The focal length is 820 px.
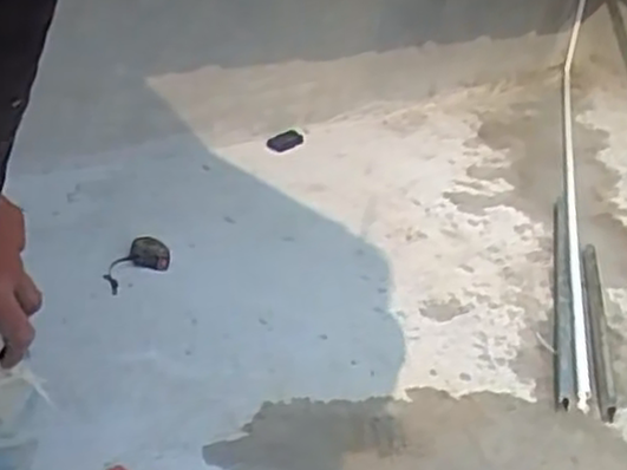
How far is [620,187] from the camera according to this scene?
86.87 inches

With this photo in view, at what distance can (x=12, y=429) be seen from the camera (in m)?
0.69

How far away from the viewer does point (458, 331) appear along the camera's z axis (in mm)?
1529

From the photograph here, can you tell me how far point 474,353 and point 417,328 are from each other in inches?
4.52

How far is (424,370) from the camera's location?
1400mm

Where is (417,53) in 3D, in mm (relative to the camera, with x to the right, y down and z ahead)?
(308, -538, 2433)

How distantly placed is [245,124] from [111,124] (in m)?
0.38

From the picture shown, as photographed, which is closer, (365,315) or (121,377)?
(121,377)

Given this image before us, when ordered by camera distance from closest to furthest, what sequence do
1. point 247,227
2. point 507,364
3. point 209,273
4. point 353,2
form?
point 507,364, point 209,273, point 247,227, point 353,2

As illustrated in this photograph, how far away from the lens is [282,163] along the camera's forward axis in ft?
6.86

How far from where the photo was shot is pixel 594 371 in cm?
140.5

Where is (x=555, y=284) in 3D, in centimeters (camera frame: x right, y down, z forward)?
(50.4, 10.2, 169.6)

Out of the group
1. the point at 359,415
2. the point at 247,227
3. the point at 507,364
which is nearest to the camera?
the point at 359,415

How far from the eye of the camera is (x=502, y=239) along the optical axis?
187.4 cm

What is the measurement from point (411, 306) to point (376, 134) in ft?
2.87

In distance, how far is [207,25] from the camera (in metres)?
1.94

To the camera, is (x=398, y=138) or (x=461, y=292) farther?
(x=398, y=138)

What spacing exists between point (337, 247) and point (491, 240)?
37.2 cm

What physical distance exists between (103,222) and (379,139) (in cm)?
92.8

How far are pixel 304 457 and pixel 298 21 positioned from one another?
3.990ft

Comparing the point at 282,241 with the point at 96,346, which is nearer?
the point at 96,346

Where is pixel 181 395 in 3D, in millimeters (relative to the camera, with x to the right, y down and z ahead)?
(-206, 249, 1293)

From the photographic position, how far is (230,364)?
53.24 inches
